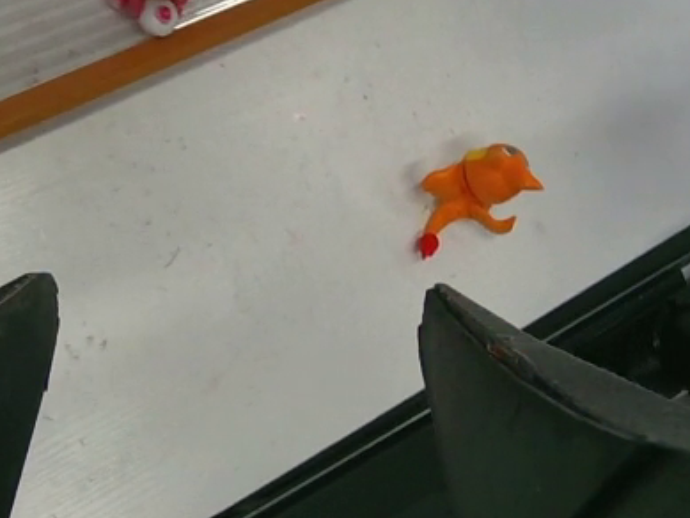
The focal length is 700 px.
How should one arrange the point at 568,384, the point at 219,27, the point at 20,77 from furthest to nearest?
the point at 219,27, the point at 20,77, the point at 568,384

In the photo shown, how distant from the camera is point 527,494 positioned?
9.6 cm

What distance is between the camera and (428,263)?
18.83 inches

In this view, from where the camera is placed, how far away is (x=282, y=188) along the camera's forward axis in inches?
16.86

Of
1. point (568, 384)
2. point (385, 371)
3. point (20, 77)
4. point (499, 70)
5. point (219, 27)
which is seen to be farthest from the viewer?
point (499, 70)

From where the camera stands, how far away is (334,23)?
1.495 ft

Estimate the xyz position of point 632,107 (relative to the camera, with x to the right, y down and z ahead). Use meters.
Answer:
(0.232, -0.125, 0.591)

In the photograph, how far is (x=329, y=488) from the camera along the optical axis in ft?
1.41

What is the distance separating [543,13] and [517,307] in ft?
0.76

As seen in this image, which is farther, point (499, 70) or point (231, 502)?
point (499, 70)

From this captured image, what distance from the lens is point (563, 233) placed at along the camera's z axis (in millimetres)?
542

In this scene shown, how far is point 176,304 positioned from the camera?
39.0 cm

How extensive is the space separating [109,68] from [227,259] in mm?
128

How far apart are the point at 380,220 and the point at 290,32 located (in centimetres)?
13.5

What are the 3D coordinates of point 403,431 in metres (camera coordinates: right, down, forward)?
(0.036, 0.110, 0.460)

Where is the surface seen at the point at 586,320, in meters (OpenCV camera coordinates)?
(0.177, 0.044, 0.546)

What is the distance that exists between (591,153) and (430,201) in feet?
0.53

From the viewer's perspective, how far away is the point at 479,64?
51.5cm

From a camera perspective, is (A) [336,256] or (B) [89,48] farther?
(A) [336,256]

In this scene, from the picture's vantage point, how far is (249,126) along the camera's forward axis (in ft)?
1.38

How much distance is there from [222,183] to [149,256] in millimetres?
62

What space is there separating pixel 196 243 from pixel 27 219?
9.4 cm

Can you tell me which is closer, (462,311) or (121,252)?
(462,311)
